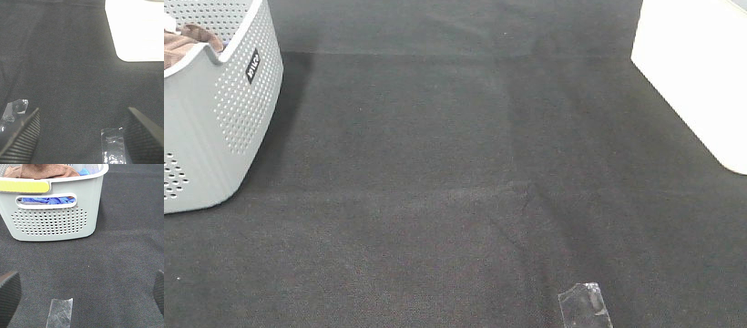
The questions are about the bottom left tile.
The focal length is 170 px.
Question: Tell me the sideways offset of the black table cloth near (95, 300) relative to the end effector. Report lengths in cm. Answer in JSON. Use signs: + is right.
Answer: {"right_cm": 1.9}

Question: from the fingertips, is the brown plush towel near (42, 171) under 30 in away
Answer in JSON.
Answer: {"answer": true}

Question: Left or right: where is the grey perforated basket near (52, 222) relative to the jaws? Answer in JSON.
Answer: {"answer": "left"}

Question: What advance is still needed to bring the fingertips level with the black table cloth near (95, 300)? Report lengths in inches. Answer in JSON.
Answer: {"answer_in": 7.4}

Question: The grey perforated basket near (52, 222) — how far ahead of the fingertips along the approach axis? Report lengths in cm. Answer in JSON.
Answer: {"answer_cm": 28.8}

